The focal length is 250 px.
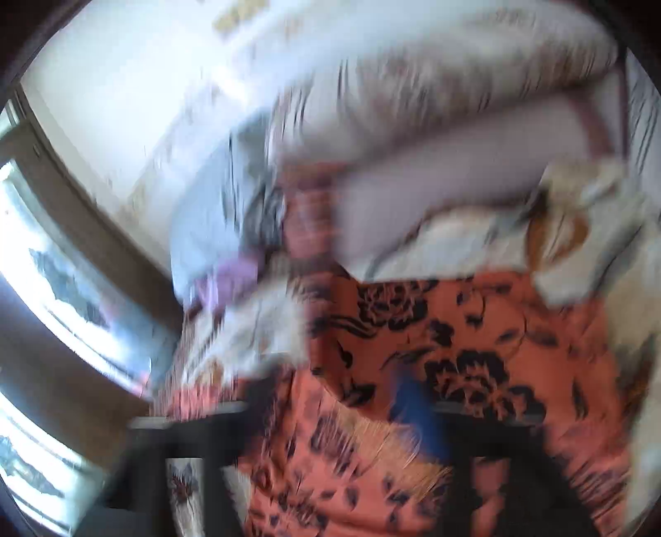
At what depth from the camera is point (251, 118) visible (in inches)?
22.60

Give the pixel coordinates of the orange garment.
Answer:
(474, 338)

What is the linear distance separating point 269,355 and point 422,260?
0.32 meters

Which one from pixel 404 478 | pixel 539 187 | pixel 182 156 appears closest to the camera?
pixel 404 478

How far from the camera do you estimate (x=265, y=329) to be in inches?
20.50

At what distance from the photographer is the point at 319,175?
1.339 feet

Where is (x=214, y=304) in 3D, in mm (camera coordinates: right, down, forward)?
(-298, 37, 577)

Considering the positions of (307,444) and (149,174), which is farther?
(149,174)

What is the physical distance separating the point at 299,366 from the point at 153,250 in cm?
112.3

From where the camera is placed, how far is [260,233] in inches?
22.31

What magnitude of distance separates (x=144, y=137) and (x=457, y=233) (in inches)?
39.47

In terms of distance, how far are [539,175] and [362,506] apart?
1.613 feet

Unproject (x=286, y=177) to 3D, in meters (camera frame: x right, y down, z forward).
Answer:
(-0.081, -0.187, 0.390)

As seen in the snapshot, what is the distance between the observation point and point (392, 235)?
453 millimetres

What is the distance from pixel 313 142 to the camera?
12.61 inches

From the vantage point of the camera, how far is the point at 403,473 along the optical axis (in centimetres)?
21.0

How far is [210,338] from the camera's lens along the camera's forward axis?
0.64m
